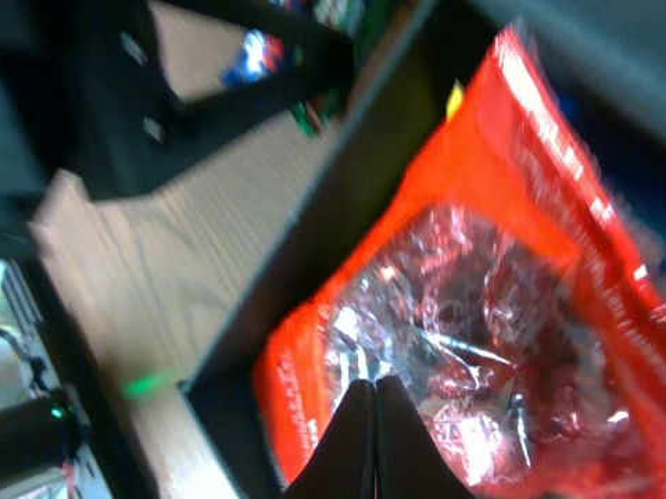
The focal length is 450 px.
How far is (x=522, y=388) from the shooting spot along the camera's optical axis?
105 millimetres

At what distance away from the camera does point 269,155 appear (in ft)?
0.866

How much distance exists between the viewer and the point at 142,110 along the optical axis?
0.125 m

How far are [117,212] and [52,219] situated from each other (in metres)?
0.137

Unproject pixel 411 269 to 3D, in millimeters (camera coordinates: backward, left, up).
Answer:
(-123, -22, -6)

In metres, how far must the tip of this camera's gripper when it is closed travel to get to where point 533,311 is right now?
0.045

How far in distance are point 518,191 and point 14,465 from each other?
43.8 centimetres

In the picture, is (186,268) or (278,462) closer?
(278,462)

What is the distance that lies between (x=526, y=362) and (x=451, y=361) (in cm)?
1.9

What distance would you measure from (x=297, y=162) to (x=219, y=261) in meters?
0.093

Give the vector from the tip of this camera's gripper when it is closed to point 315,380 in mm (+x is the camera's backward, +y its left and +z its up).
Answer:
(-59, 13, -10)

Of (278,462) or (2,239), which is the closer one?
(2,239)

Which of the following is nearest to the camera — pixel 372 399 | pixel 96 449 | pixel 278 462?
pixel 372 399

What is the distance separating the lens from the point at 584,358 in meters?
0.097

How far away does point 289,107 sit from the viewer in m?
0.147

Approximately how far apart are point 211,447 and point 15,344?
38.5cm

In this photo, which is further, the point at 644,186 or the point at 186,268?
the point at 186,268

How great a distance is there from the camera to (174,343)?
1.137ft

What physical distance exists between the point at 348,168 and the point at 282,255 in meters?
0.039

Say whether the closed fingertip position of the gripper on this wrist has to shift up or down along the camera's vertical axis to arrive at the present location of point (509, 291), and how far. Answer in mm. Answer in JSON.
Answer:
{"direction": "up", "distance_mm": 24}

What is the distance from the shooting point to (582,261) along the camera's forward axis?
0.096 m

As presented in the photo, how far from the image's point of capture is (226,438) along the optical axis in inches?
7.31

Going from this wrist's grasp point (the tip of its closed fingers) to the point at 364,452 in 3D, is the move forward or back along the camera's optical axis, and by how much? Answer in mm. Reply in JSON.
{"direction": "back", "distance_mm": 30}

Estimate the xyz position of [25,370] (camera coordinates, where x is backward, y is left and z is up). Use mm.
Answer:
(-452, 292, -116)

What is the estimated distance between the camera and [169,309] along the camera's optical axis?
347 millimetres

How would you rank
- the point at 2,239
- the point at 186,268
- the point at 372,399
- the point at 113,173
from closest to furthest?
1. the point at 372,399
2. the point at 2,239
3. the point at 113,173
4. the point at 186,268

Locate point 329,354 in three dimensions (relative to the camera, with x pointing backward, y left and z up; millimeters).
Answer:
(-145, 1, -33)
